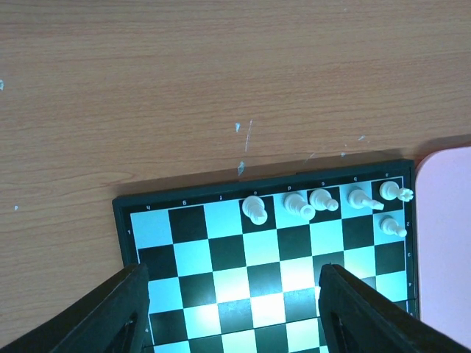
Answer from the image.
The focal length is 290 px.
gap fingertips the board at (234, 287) = 7.3in
fingers to the pink tray at (444, 173) forward along the gripper's axis = 7.7in
tool tip to the white pawn at (252, 205) along axis = 5.6in
the pink tray at (444, 173) left-right relation to gripper = Right
